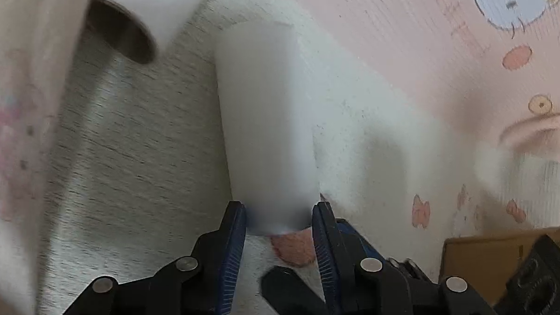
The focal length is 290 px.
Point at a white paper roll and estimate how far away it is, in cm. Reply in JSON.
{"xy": [266, 120], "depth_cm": 13.2}
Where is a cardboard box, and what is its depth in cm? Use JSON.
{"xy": [484, 262], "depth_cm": 29.4}
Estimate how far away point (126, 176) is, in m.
0.12
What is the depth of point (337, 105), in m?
0.23
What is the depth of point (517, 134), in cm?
50.9
